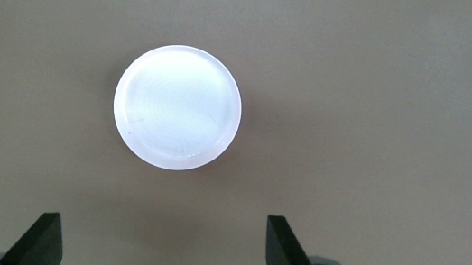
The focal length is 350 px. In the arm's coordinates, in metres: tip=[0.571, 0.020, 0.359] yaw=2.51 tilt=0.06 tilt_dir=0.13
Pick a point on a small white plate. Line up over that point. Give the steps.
Small white plate: at (176, 100)
Spot straight below the gripper: (190, 99)
Gap right in the image ≈ -0.020 m
Gap up in the image ≈ -0.001 m
Image right, in the arm's axes = (cos(yaw), sin(yaw)) = (cos(2.51), sin(2.51)) = (-0.807, 0.590)
Image up, in the arm's axes = (-sin(yaw), cos(yaw)) = (-0.590, -0.807)
Move = gap right × image right + gap up × image up = -0.020 × (-0.807, 0.590) + (-0.001) × (-0.590, -0.807) = (0.017, -0.011) m
Target = tip + move = (0.571, 0.020) + (0.017, -0.011) = (0.588, 0.009) m
Length of the move = √(0.017² + (-0.011)²) = 0.02025 m
Lined up to begin with (within 0.02 m)? 0.02025 ≥ 0.02, so no
